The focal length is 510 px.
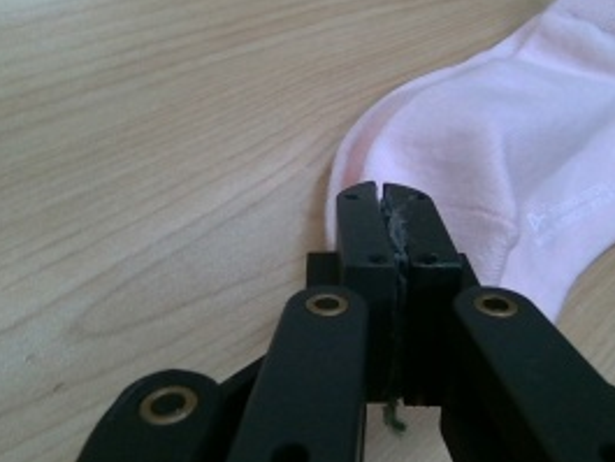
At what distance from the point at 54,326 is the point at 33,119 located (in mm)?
50

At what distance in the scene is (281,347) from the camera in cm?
6.5

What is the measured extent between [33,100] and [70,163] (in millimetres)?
19

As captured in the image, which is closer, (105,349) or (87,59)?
(105,349)

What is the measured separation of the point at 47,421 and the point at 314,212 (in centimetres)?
7.3

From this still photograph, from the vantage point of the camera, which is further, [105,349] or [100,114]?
[100,114]

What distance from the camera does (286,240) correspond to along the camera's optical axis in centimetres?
12.6

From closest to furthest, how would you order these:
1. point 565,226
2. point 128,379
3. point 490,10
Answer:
point 128,379 → point 565,226 → point 490,10

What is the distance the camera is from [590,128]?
16.6 centimetres

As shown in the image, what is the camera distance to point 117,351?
4.10 inches

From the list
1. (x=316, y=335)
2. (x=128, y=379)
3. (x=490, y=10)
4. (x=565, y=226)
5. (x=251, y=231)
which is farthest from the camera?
(x=490, y=10)

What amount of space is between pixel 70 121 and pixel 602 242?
0.15 meters

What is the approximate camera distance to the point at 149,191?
12.1 cm

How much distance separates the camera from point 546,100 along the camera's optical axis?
6.25 inches

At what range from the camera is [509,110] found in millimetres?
141

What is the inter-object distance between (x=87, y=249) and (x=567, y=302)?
12.7cm

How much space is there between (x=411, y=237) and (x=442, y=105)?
0.206ft

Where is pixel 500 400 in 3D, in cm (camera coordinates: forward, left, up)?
(5.7, -2.2, -2.0)

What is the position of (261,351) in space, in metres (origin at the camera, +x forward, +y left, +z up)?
(0.112, 0.010, -0.027)

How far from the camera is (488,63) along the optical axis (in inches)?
6.76

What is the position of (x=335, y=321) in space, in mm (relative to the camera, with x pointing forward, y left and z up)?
(70, -4, -12)

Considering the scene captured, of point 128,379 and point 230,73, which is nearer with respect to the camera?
point 128,379

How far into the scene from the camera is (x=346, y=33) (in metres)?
0.16
